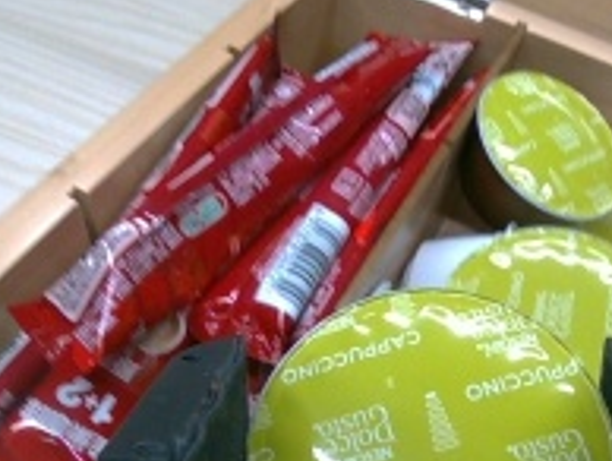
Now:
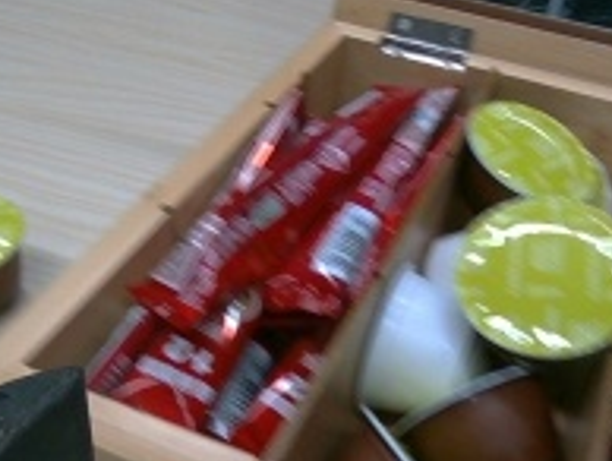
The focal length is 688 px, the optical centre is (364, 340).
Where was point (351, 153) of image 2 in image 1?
[324, 132]
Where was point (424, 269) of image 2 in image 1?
[401, 286]
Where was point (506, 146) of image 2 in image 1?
[521, 135]
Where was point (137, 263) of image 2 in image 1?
[34, 268]
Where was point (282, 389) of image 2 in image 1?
hidden
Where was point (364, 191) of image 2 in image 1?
[334, 186]
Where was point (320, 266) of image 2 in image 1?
[263, 293]
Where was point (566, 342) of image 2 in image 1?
hidden
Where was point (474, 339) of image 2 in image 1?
hidden
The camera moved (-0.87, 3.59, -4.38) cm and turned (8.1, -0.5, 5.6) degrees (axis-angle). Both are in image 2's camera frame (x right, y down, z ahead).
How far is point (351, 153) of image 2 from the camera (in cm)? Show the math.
Same point in image 1: (324, 132)
Lens distortion: small
Without the rotation = (324, 132) rotated by (-8.1, 0.5, -5.6) degrees = (316, 239)
Disparity in y = 239 − 153 = 86 px
Pixels from centre = 239 − 340 = -101 px
Depth = (focal length × move down − pixels from centre × move ahead) / disparity = (688 × 3.59 − (-101) × (-4.38)) / 86 = (2469.92 − 442.38) / 86 = 2027.54 / 86 = 23.6 cm
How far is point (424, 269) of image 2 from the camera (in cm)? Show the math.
Same point in image 1: (401, 286)
Lens distortion: small
Without the rotation = (401, 286) rotated by (-8.1, 0.5, -5.6) degrees = (406, 380)
Disparity in y = 380 − 269 = 111 px
Pixels from centre = 380 − 340 = 40 px
Depth = (focal length × move down − pixels from centre × move ahead) / disparity = (688 × 3.59 − 40 × (-4.38)) / 111 = (2469.92 − (-175.2)) / 111 = 2645.12 / 111 = 23.8 cm
